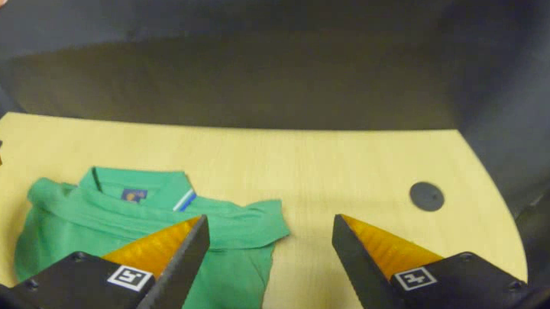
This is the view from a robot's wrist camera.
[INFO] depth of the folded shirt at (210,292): 19 centimeters
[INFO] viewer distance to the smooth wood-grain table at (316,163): 33 centimeters
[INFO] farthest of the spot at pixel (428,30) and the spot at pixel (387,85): the spot at pixel (387,85)
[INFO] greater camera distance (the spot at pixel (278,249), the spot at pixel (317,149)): the spot at pixel (317,149)
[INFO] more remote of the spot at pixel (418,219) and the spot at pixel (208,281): the spot at pixel (418,219)
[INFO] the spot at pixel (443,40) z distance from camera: 21 centimeters
